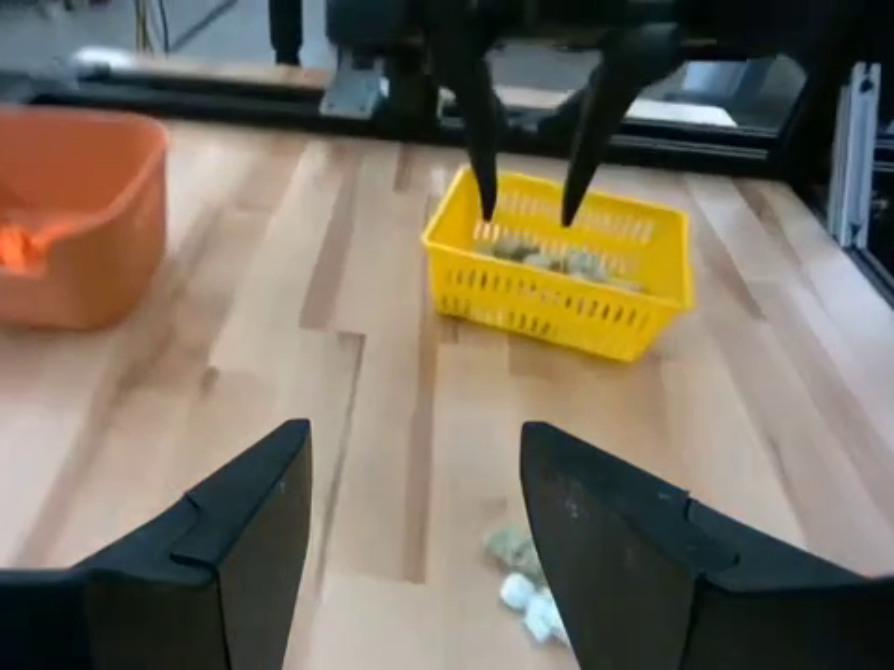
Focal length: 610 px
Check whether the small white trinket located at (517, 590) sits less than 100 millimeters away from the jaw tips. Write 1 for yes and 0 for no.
0
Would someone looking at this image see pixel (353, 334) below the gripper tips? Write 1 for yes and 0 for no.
0
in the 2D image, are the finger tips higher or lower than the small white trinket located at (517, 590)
higher
